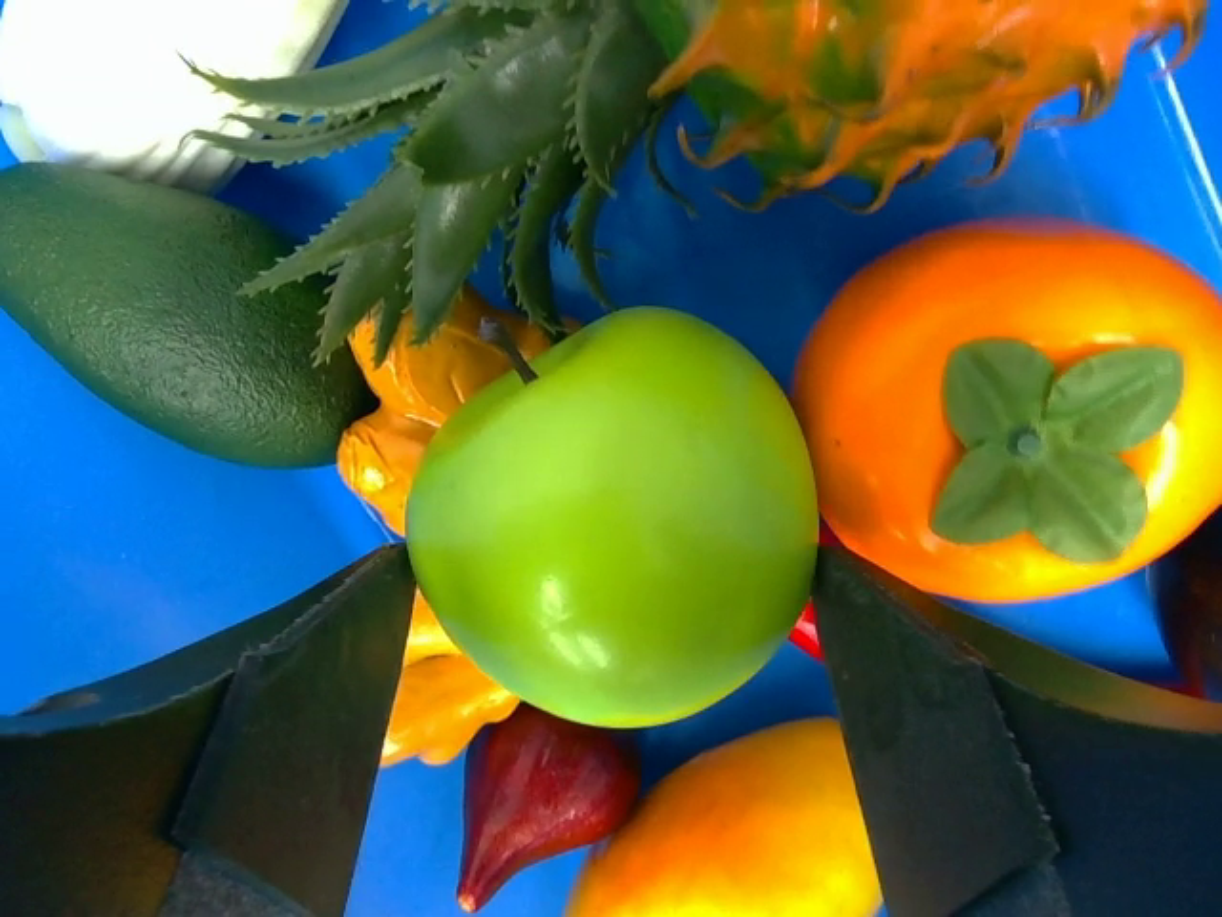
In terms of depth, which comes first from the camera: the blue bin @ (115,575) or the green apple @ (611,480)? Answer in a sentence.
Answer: Checking the blue bin @ (115,575) against the green apple @ (611,480), the one with less depth is the green apple.
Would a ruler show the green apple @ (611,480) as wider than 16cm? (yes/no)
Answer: No.
